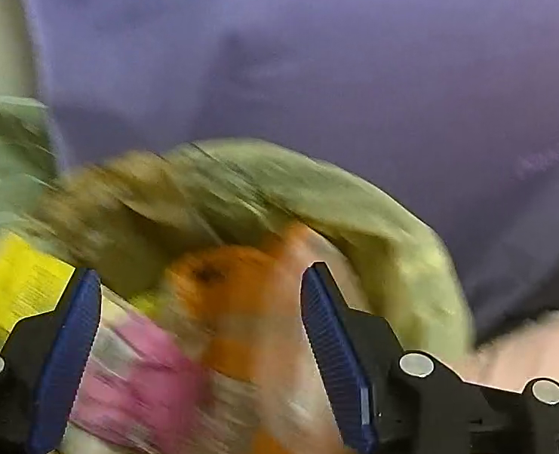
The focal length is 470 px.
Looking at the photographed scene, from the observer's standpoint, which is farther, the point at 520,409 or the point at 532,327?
the point at 532,327

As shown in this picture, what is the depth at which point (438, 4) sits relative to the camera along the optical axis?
33.8 cm

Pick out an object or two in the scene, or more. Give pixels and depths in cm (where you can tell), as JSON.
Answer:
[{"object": "yellow-green trash bag", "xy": [396, 247], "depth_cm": 18.0}, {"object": "purple pillow", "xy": [349, 29], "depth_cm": 31.4}, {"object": "orange plastic bag", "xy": [236, 277]}]

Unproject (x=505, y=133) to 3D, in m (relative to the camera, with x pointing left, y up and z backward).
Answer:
(-0.232, 0.084, -0.426)

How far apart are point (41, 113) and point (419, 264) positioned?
289mm

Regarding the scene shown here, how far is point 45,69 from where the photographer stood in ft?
0.972

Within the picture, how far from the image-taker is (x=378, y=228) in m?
0.191

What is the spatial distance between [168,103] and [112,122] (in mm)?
42

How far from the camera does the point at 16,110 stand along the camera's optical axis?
31.6 centimetres

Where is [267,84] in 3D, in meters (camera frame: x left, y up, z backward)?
(0.007, 0.096, -0.304)

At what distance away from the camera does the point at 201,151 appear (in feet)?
0.833

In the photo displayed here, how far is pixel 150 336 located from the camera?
222 mm

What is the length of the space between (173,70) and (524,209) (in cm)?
41.3

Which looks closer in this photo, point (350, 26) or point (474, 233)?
point (350, 26)

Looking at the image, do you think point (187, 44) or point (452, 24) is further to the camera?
point (452, 24)

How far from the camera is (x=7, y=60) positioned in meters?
0.349

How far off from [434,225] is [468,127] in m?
0.097

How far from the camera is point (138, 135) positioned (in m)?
0.296
